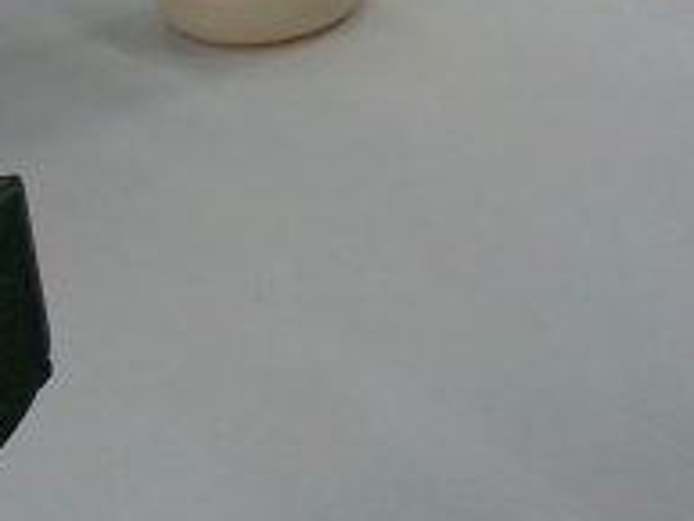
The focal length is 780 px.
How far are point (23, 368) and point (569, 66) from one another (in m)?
0.278

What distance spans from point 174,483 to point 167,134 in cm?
16.1

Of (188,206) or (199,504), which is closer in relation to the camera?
(199,504)

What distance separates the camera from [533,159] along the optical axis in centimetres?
26.3

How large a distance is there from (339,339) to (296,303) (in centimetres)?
1.9

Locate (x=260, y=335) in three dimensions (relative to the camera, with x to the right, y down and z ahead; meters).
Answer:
(-0.022, 0.020, 0.208)

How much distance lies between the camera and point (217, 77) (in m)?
0.336

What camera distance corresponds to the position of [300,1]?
0.343 metres

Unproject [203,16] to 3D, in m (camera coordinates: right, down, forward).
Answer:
(-0.064, -0.110, 0.346)

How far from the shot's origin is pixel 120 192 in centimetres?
27.1

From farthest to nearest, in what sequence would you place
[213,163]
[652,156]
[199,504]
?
[213,163] → [652,156] → [199,504]

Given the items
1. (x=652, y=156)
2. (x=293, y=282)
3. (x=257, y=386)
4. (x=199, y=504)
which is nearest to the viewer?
(x=199, y=504)

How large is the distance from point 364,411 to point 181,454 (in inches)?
1.68

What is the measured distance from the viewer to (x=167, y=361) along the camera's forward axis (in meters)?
0.205

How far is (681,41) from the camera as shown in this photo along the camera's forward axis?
0.324m

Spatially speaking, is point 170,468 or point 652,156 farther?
point 652,156

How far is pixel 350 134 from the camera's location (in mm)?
287

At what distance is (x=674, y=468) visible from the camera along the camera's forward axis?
164 mm

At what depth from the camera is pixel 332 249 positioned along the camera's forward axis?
0.770 ft

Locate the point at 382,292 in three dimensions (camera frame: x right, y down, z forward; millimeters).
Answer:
(10, 9, 217)

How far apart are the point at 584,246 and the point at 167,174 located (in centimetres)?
14.4

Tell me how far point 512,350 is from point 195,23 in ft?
0.754

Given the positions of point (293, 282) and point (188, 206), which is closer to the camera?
point (293, 282)
